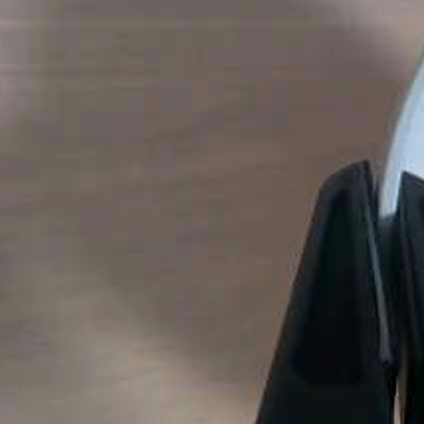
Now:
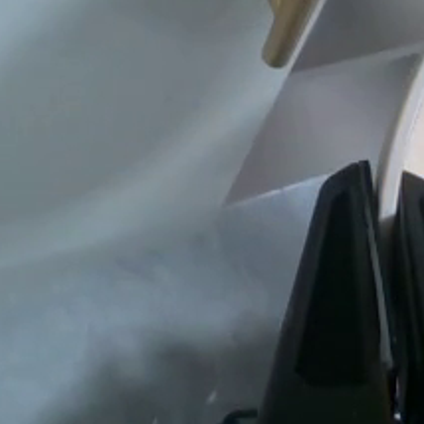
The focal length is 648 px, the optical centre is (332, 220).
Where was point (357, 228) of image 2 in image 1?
on the gripper
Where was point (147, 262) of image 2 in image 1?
out of view
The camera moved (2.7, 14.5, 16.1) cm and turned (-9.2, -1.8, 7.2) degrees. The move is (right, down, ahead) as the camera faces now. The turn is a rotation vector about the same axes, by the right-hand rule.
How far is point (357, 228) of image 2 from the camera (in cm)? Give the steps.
In image 1: it moves with the camera, so can't triangulate
Depth by eye ≈ 10.1 cm
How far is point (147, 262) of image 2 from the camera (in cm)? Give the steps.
In image 1: out of view, so can't triangulate
Depth by eye ≈ 73.8 cm
